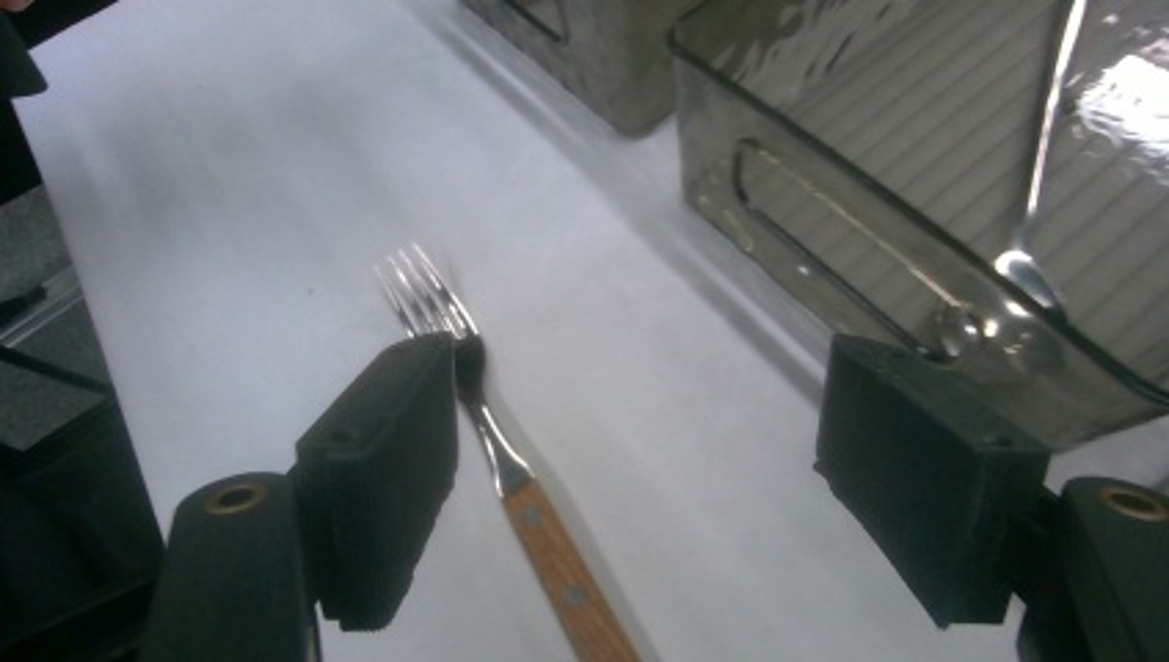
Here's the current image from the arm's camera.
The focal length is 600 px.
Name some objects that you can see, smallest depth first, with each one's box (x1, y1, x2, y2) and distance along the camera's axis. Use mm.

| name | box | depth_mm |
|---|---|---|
| silver metal spoon | [993, 0, 1086, 314] | 204 |
| clear gray plastic bin | [463, 0, 695, 135] | 215 |
| clear gray plastic bin | [670, 0, 1169, 450] | 230 |
| fork with wooden handle | [375, 245, 640, 662] | 242 |

